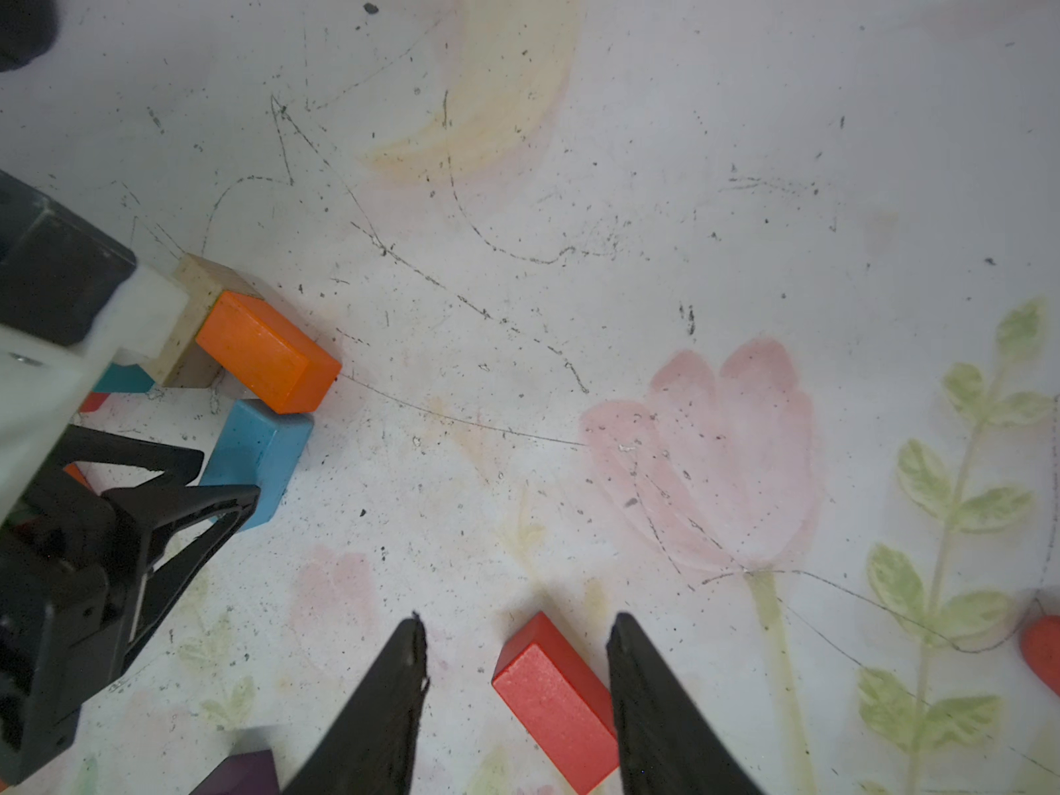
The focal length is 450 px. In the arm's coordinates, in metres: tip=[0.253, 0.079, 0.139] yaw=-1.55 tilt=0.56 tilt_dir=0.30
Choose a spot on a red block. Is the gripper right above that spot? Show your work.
Red block: at (546, 683)
Where the gripper would land: (557, 522)
Gap right in the image ≈ -0.003 m
Gap up in the image ≈ -0.059 m
Image right, in the arm's axes = (cos(yaw), sin(yaw)) = (cos(-1.55), sin(-1.55)) = (0.021, -1.000)
Image up, in the arm's axes = (-sin(yaw), cos(yaw)) = (1.000, 0.021)
Move = gap right · image right + gap up · image up = -0.003 · (0.021, -1.000) + (-0.059) · (1.000, 0.021) = (-0.059, 0.002) m
New position = tip + move = (0.253, 0.079) + (-0.059, 0.002) = (0.194, 0.081) m
Distance to move = √((-0.059)² + 0.002²) = 0.059 m
Lined up (within 0.02 m)? 0.059 ≥ 0.02, so no
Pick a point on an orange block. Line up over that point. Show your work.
Orange block: at (250, 338)
Where the gripper would land: (557, 522)
Gap right in the image ≈ -0.148 m
Gap up in the image ≈ 0.083 m
Image right, in the arm's axes = (cos(yaw), sin(yaw)) = (cos(-1.55), sin(-1.55)) = (0.021, -1.000)
Image up, in the arm's axes = (-sin(yaw), cos(yaw)) = (1.000, 0.021)
Move = gap right · image right + gap up · image up = -0.148 · (0.021, -1.000) + 0.083 · (1.000, 0.021) = (0.080, 0.150) m
New position = tip + move = (0.253, 0.079) + (0.080, 0.150) = (0.333, 0.229) m
Distance to move = √(0.080² + 0.150²) = 0.170 m
Lined up before moving (within 0.02 m)? 0.170 ≥ 0.02, so no
